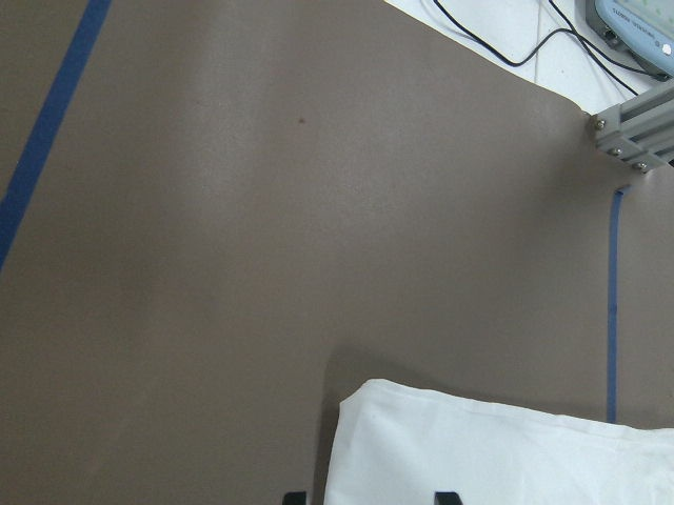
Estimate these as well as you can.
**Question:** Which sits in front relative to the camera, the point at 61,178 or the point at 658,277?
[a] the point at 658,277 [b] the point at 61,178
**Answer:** [b] the point at 61,178

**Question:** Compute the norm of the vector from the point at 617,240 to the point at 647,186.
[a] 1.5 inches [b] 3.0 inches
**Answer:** [b] 3.0 inches

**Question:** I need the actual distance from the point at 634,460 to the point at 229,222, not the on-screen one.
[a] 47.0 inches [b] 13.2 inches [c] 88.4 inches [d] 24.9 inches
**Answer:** [b] 13.2 inches

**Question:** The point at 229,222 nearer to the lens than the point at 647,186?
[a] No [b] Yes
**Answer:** [b] Yes

